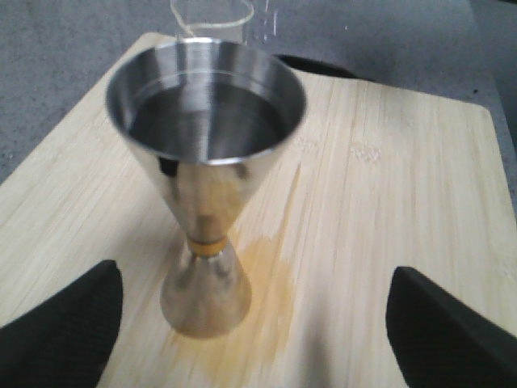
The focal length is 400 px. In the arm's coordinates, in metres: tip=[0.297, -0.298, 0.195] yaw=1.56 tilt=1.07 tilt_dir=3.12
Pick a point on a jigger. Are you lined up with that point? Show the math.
Jigger: pixel (206, 203)
Going straight down, the gripper lands at: (246, 361)
Offset right in the picture ≈ -0.015 m
Offset up in the picture ≈ 0.010 m
Picture right, in the arm's axes = (cos(yaw), sin(yaw)) = (cos(1.56), sin(1.56)) = (0.011, 1.000)
Picture up, in the arm's axes = (-sin(yaw), cos(yaw)) = (-1.000, 0.011)
Move = offset right × picture right + offset up × picture up = -0.015 × (0.011, 1.000) + 0.010 × (-1.000, 0.011) = (-0.010, -0.015) m
Target = tip + move = (0.297, -0.298) + (-0.010, -0.015) = (0.287, -0.313) m
Distance to move = √((-0.010)² + (-0.015)²) = 0.018 m
Lined up (within 0.02 m)? 0.018 < 0.02, so yes
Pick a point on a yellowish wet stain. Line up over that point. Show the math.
Yellowish wet stain: pixel (266, 276)
Going straight down, the gripper lands at: (246, 361)
Offset right in the picture ≈ 0.009 m
Offset up in the picture ≈ 0.039 m
Picture right, in the arm's axes = (cos(yaw), sin(yaw)) = (cos(1.56), sin(1.56)) = (0.011, 1.000)
Picture up, in the arm's axes = (-sin(yaw), cos(yaw)) = (-1.000, 0.011)
Move = offset right × picture right + offset up × picture up = 0.009 × (0.011, 1.000) + 0.039 × (-1.000, 0.011) = (-0.039, 0.009) m
Target = tip + move = (0.297, -0.298) + (-0.039, 0.009) = (0.258, -0.289) m
Distance to move = √((-0.039)² + 0.009²) = 0.040 m
Lined up already (within 0.02 m)? 0.040 ≥ 0.02, so no
